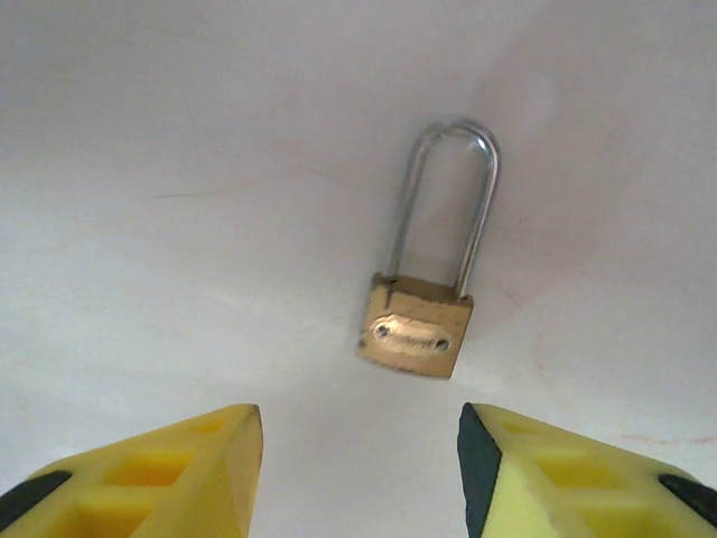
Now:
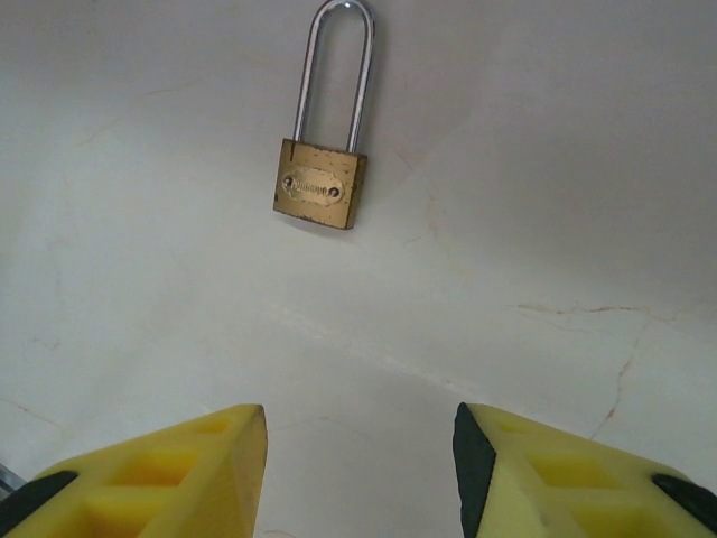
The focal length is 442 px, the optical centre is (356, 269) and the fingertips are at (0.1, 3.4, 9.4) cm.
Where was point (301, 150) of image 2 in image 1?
[402, 300]
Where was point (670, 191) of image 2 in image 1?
out of view
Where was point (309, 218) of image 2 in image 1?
[410, 370]
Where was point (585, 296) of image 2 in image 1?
[690, 428]
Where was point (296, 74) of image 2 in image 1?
[390, 200]
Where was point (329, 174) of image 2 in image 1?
[438, 326]
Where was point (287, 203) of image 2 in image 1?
[380, 352]
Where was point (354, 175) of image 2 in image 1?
[465, 326]
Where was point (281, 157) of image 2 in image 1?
[370, 299]
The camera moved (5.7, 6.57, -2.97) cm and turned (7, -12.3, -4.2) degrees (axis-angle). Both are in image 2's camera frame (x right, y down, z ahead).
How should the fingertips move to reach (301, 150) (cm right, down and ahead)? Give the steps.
Same point in image 1: (402, 300)
Lens distortion: small
Corrected for the turn = (402, 300) rotated by (-7, 12.3, 4.2) degrees = (499, 365)
Disparity in y = 365 − 150 = 215 px
Pixels from centre = 365 − 269 = 96 px
Depth = (focal length × move down − pixels from centre × move ahead) / disparity = (442 × 6.57 − 96 × (-2.97)) / 215 = (2903.94 − (-285.12)) / 215 = 3189.06 / 215 = 14.8 cm
Right of the camera = (x − centre x) × depth / focal length = (301 − 356) × 14.8 / 442 = -1.8 cm
Down from the camera = (y − centre y) × depth / focal length = (150 − 269) × 14.8 / 442 = -4.0 cm
From the fingertips = (right, down, depth) − fingertips = (-1.8, -4.0, 14.8) − (0.1, 3.4, 9.4) = (-1.9, -7.4, 5.4) cm
Between the fingers? no
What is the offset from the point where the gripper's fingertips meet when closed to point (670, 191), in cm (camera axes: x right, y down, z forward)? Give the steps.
Same point in image 1: out of view, so can't triangulate
Depth by eye ≈ 12.1 cm
Right of the camera = (x − centre x) × depth / focal length = (670 − 356) × 12.1 / 442 = 8.6 cm
Down from the camera = (y − centre y) × depth / focal length = (191 − 269) × 12.1 / 442 = -2.1 cm
From the fingertips = (right, down, depth) − fingertips = (8.6, -2.1, 12.1) − (0.1, 3.4, 9.4) = (8.5, -5.5, 2.7) cm
Between the fingers? no
